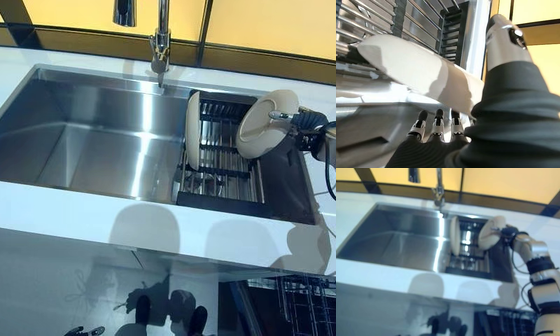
**Verify: point x=454, y=9 has smaller depth from the camera than point x=384, y=14.
a) No
b) Yes**
a) No

**What is the distance between point x=384, y=14 and point x=454, y=9, measured point to point?
a) 0.27 meters
b) 0.45 meters
c) 0.16 meters**
c) 0.16 meters

**What depth does the camera see point x=459, y=11 at?
a) 0.15 meters
b) 0.26 meters
c) 0.09 meters
d) 0.43 meters**
b) 0.26 meters

